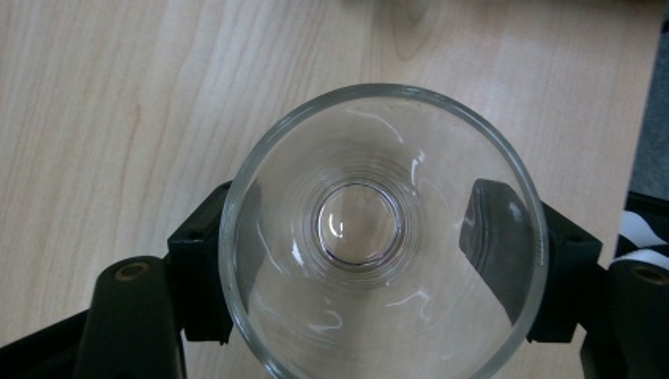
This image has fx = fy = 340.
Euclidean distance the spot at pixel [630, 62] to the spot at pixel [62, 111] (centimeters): 29.7
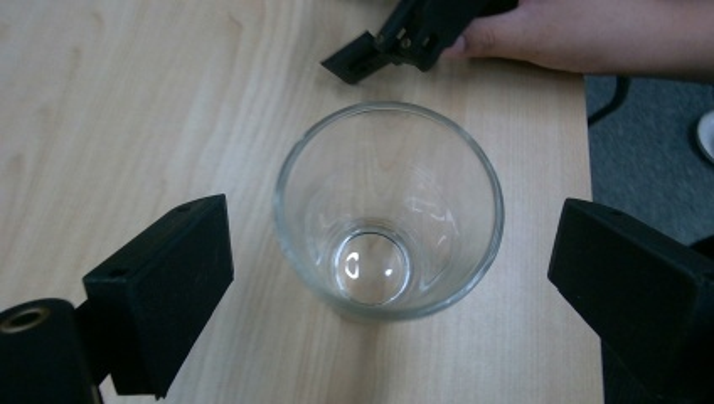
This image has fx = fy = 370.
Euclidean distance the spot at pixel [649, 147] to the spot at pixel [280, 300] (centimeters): 105.5
